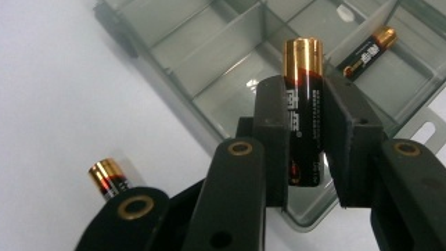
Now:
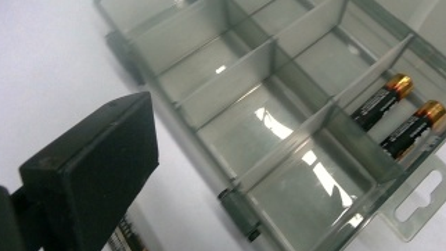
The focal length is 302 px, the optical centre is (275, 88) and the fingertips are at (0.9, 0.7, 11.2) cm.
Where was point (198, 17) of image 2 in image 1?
out of view
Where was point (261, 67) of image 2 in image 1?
[252, 32]
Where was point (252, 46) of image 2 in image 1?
[242, 12]
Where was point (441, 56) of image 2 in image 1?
[432, 10]
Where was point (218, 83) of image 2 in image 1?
[209, 48]
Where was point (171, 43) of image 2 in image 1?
[160, 13]
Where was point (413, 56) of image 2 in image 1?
[405, 13]
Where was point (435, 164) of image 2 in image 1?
[428, 116]
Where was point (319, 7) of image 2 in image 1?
out of view
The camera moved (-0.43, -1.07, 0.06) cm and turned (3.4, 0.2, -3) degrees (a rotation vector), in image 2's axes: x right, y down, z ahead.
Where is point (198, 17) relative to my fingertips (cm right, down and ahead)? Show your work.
Match in image 1: out of view, so can't triangulate
Depth ~ 18.8 cm
Right of the camera = (x - centre x) * depth / focal length = (198 - 275) * 18.8 / 302 = -4.8 cm
Down from the camera = (y - centre y) * depth / focal length = (17 - 88) * 18.8 / 302 = -4.4 cm
Offset = (right, down, depth) - fingertips = (-4.8, -4.4, 18.8) - (0.9, 0.7, 11.2) = (-5.7, -5.1, 7.6) cm
Between the fingers? no
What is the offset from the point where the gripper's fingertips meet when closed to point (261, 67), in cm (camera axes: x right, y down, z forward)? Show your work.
Match in image 1: (252, 32)
Lens distortion: small
Corrected for the turn = (252, 32) rotated by (-3.4, -0.2, 3) degrees = (254, 49)
Shift in y = 49 - 67 = -18 px
Pixels from centre = 49 - 88 = -39 px
Depth = (focal length * move down - pixels from centre * move ahead) / shift = (302 * (-1.07) - (-39) * 0.06) / (-18) = (-323.14 - (-2.34)) / (-18) = -320.8 / (-18) = 17.8 cm
Right of the camera = (x - centre x) * depth / focal length = (261 - 275) * 17.8 / 302 = -0.8 cm
Down from the camera = (y - centre y) * depth / focal length = (67 - 88) * 17.8 / 302 = -1.2 cm
Offset = (right, down, depth) - fingertips = (-0.8, -1.2, 17.8) - (0.9, 0.7, 11.2) = (-1.7, -1.9, 6.6) cm
Between the fingers? no
